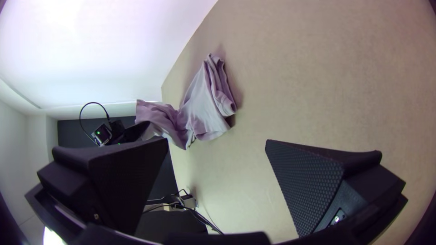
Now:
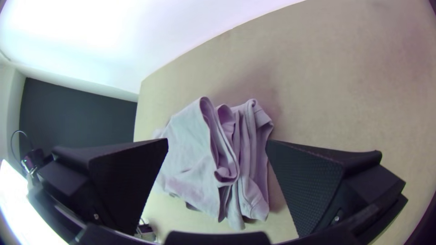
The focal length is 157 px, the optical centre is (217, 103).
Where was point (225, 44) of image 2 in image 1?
[198, 35]
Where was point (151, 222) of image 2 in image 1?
[192, 190]
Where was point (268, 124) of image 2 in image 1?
[220, 61]
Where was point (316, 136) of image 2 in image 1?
[240, 54]
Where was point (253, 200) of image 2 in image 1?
[221, 100]
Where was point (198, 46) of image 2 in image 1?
[187, 43]
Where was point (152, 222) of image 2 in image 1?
[192, 191]
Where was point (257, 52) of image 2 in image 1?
[211, 31]
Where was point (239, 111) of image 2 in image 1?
[205, 61]
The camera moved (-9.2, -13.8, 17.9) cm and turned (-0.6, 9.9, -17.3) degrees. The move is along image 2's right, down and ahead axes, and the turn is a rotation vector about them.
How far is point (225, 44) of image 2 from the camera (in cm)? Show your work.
Match in image 1: (198, 35)
Lens distortion: too large to triangulate
Depth ≈ 30.5 cm
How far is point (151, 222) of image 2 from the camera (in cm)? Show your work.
Match in image 1: (192, 190)
Lens distortion: too large to triangulate
Depth ≈ 43.7 cm
